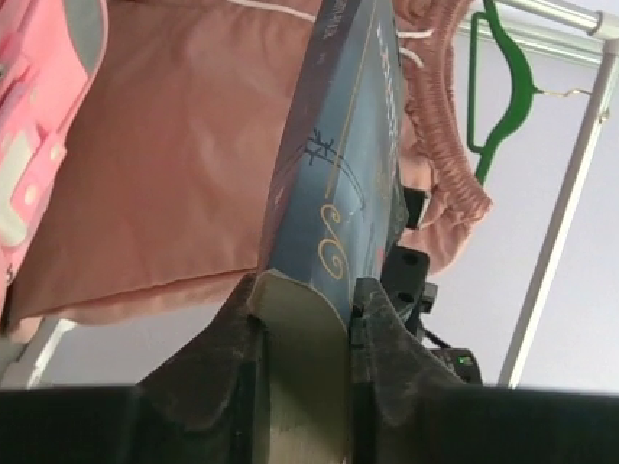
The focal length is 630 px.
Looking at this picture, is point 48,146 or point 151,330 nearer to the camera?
point 48,146

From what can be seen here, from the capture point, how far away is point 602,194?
0.997 meters

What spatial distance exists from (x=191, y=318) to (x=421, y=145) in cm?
44.2

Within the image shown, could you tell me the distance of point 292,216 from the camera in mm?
120

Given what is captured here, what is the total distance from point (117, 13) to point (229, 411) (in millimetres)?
604

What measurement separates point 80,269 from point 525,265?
2.218ft

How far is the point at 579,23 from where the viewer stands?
599 millimetres

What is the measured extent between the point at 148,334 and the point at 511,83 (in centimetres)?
56.0

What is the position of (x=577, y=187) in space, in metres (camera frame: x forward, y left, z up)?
(0.649, -0.281, 0.047)

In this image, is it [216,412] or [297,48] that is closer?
[216,412]

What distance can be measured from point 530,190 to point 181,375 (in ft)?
3.121

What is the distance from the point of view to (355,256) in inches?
5.22

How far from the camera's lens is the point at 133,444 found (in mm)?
40

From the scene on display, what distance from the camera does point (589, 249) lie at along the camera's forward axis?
3.253ft

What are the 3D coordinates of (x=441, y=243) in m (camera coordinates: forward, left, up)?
(0.573, -0.122, -0.010)

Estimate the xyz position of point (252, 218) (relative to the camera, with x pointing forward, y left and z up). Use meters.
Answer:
(0.530, 0.048, 0.011)

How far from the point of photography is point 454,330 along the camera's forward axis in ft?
3.058

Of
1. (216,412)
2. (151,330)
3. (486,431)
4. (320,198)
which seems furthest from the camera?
(151,330)

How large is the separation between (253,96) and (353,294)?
1.444ft

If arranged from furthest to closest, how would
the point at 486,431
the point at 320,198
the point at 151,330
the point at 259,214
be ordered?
the point at 151,330 → the point at 259,214 → the point at 320,198 → the point at 486,431

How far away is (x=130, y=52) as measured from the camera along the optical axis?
569 mm

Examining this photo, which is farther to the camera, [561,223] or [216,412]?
[561,223]

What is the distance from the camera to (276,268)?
0.116 metres
